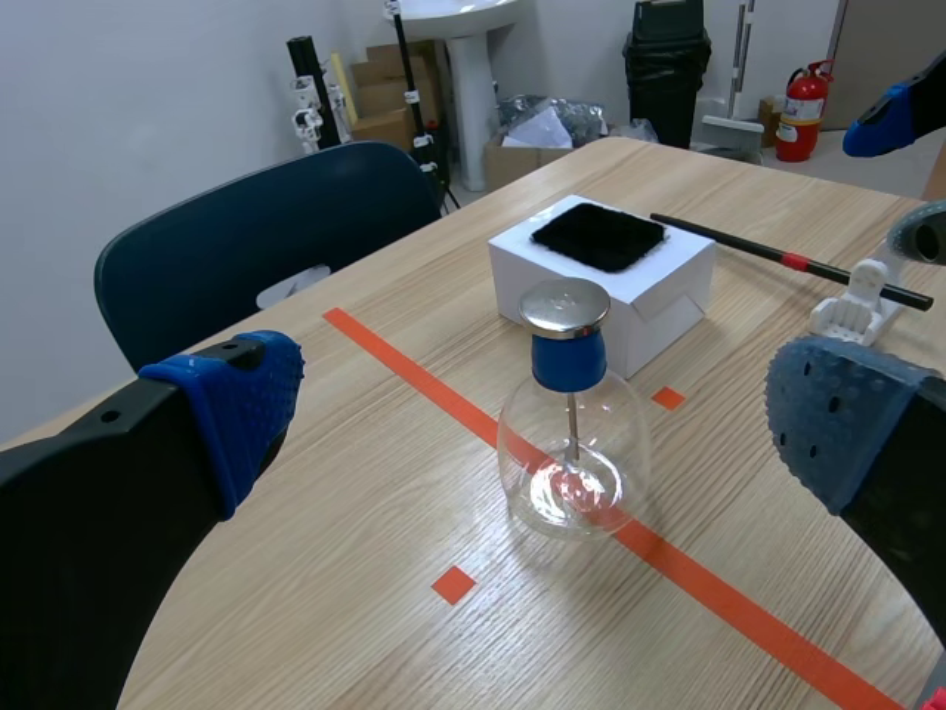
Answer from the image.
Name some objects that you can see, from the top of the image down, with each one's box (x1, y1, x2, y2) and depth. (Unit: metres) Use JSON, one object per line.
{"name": "white pedestal sink", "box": [401, 0, 528, 192], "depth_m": 2.102}
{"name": "black trash bin", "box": [624, 0, 711, 148], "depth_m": 2.180}
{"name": "black tripod stand", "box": [386, 0, 461, 210], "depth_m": 2.192}
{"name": "cardboard box", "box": [367, 40, 448, 109], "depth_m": 2.466}
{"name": "cardboard box", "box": [350, 52, 442, 123], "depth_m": 2.442}
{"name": "red fire extinguisher", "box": [776, 61, 834, 163], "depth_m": 2.249}
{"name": "clear plastic bag", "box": [498, 95, 608, 148], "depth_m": 2.318}
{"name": "cardboard box", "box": [758, 96, 782, 148], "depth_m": 2.428}
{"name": "cardboard box", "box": [352, 108, 414, 154], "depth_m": 2.362}
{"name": "clear plastic bag", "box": [609, 118, 659, 143], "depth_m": 2.354}
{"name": "cardboard box", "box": [485, 136, 574, 192], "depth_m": 2.429}
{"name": "dark blue chair", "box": [95, 142, 439, 371], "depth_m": 0.689}
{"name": "white box", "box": [489, 195, 715, 379], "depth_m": 0.447}
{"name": "black stick", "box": [650, 213, 934, 312], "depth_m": 0.521}
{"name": "clear glass bottle", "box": [497, 278, 650, 540], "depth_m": 0.314}

